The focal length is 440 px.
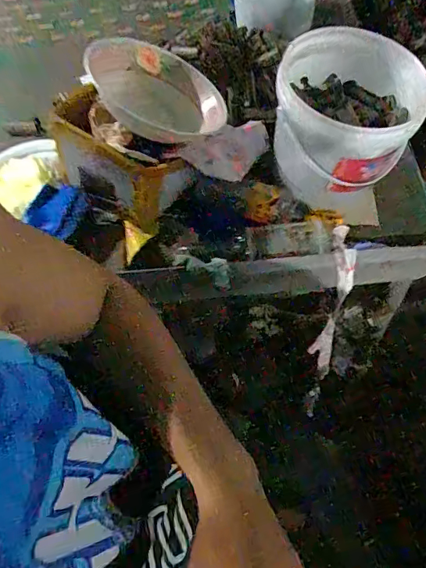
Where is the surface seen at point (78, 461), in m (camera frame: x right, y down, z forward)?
(-0.084, 0.112, 0.293)

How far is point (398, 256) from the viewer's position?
2.105ft

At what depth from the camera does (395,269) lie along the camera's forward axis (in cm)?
65.0

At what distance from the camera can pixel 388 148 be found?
558mm

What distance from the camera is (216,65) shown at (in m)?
0.717

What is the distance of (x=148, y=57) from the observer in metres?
0.672

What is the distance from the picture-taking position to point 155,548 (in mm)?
406

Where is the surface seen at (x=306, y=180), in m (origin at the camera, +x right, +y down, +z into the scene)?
(0.138, -0.153, 0.627)

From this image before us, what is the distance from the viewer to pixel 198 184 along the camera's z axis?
0.659 meters

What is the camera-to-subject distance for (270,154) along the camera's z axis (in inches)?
26.63

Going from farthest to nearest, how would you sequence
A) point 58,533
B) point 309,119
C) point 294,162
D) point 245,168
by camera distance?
point 245,168 > point 294,162 > point 309,119 > point 58,533

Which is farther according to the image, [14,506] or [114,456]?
[114,456]

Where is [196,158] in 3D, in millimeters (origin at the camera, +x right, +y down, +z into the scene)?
(-22, -184, 633)

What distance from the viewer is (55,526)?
0.280 meters

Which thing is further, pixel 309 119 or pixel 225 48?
pixel 225 48

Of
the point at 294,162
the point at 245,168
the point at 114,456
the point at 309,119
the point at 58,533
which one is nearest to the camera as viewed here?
the point at 58,533

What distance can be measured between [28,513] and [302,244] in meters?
0.494

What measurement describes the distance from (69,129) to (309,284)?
1.359ft

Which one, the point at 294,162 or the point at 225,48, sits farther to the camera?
the point at 225,48

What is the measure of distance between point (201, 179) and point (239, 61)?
0.786ft

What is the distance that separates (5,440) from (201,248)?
1.491 ft

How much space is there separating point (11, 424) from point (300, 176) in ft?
1.656

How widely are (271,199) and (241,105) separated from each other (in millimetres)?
196
